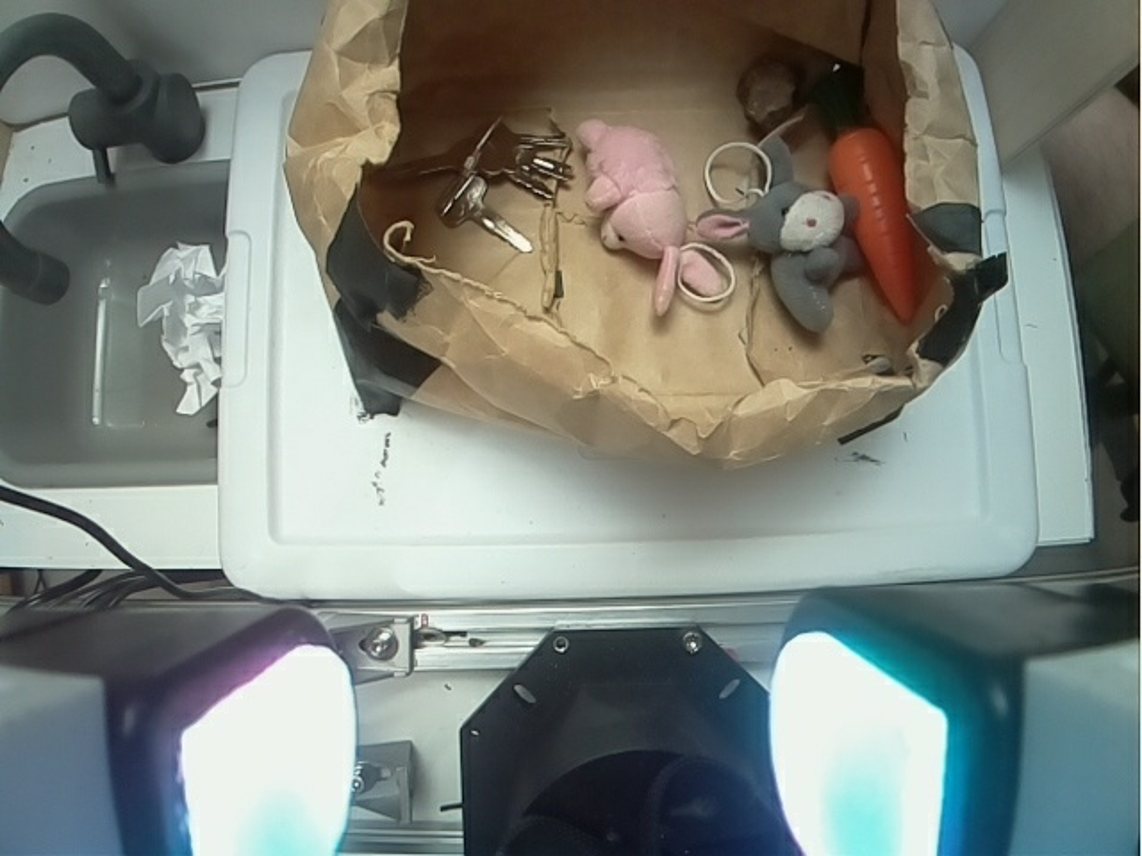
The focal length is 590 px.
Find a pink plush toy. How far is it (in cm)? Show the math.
Position in the image: (632, 188)
Edges: (601, 122), (676, 288)
Apparent size = sqrt((676 - 601)**2 + (288 - 122)**2) = 182 px
Physical size ~ 8.9 cm
Distance from the camera = focal length * physical size / apparent size = 590 * 8.9 / 182 = 28.9 cm
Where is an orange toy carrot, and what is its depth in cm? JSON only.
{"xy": [866, 168], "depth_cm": 26.7}
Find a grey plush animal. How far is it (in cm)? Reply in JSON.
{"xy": [794, 223], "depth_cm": 25.9}
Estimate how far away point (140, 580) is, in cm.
30.5
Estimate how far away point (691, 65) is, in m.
0.300
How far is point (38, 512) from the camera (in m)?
0.311
